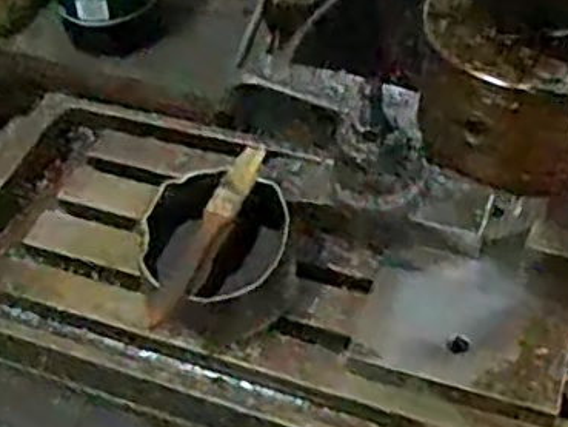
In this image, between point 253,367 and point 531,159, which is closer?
point 531,159

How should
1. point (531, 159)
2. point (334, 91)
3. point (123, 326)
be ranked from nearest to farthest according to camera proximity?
point (531, 159) → point (123, 326) → point (334, 91)

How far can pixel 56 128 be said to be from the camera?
744 mm

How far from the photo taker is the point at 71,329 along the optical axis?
607 mm

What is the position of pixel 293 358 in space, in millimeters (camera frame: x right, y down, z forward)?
(6, 97, 573)

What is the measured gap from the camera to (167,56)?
1737mm

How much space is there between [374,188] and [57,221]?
249mm

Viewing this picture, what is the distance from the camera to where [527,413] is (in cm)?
51.5

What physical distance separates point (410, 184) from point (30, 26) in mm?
1323

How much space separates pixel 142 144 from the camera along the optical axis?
76.7 cm

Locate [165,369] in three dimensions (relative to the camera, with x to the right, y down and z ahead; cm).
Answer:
(-8.0, 10.6, 57.7)

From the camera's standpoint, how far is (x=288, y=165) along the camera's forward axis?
0.634 m

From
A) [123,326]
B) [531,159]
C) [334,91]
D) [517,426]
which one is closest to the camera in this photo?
[531,159]

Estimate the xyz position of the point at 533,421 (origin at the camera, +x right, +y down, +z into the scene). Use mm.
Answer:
(148, 124, 514)

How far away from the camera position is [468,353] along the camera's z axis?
53.5cm

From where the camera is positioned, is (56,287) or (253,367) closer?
(253,367)

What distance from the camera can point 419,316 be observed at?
21.86 inches

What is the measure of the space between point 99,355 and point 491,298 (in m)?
0.268

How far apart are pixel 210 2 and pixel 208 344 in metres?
1.292

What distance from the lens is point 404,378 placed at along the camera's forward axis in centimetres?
53.5

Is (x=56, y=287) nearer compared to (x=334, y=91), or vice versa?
(x=56, y=287)

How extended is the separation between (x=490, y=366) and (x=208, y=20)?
134.3 centimetres

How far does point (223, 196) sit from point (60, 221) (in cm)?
14.8
